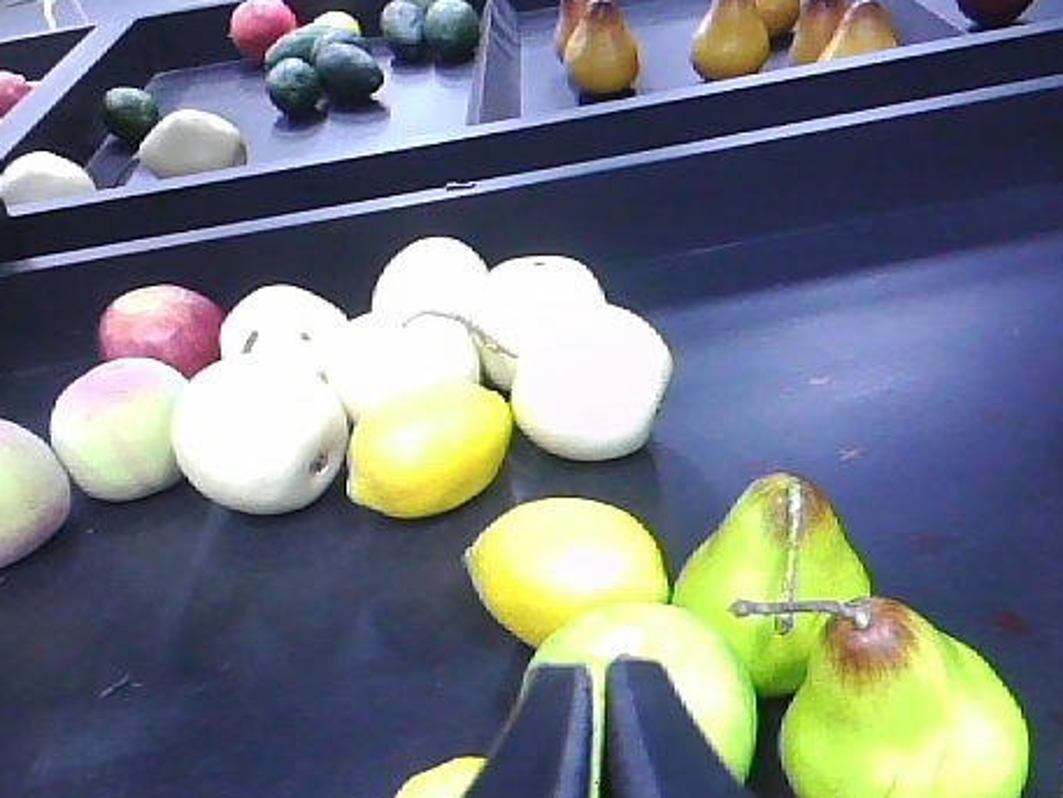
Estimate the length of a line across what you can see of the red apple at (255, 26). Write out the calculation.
Actual span ~ 8.2 cm
Endpoints: (235, 46), (282, 2)
Span in the image = sqrt((282 - 235)**2 + (46 - 2)**2) = 64 px
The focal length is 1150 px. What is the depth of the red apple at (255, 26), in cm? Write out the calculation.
Distance from the camera = focal length * actual span / span in the image = 1150 * 8.2 / 64 = 147.3 cm
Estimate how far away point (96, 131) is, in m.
1.233
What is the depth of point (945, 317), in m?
0.687
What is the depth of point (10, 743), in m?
0.494
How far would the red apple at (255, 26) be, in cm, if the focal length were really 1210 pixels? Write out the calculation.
Distance from the camera = focal length * actual span / span in the image = 1210 * 8.2 / 64 = 155.0 cm
